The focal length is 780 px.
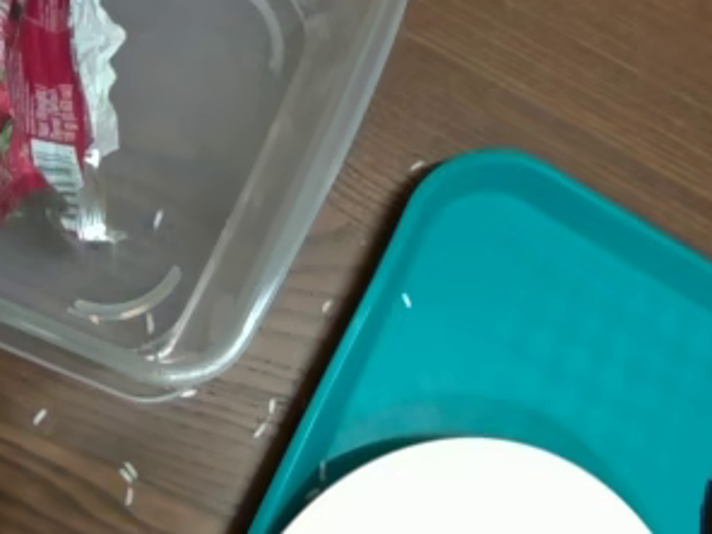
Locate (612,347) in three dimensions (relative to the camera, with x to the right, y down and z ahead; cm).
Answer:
(10.9, 3.4, 34.1)

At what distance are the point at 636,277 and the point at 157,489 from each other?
0.220 m

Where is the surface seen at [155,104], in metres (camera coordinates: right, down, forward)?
(-0.078, -0.063, 0.295)

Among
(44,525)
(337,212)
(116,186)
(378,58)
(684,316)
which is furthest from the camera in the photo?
(684,316)

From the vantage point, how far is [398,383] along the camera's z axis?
0.308m

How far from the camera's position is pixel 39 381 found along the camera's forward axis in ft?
0.885

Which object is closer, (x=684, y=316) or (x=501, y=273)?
(x=501, y=273)

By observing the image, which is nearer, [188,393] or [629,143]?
[188,393]

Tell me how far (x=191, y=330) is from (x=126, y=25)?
12.2cm

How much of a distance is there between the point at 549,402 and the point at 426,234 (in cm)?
8.6

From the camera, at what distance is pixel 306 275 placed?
0.306 metres

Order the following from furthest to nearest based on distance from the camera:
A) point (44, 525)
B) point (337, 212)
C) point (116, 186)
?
point (337, 212)
point (116, 186)
point (44, 525)

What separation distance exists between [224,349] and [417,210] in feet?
0.302

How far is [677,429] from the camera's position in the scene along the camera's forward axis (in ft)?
1.128

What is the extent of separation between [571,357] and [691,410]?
0.203 feet

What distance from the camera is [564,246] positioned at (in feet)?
1.122

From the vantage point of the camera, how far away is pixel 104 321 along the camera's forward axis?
27.8 centimetres

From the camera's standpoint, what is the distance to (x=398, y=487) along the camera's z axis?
284mm

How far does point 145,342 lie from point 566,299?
0.175 meters

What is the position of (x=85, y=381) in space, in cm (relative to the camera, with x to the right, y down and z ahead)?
(-9.5, 4.0, 27.4)

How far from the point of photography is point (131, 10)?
29.9 centimetres

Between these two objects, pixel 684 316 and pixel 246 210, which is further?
pixel 684 316

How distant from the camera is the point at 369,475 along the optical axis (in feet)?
0.912
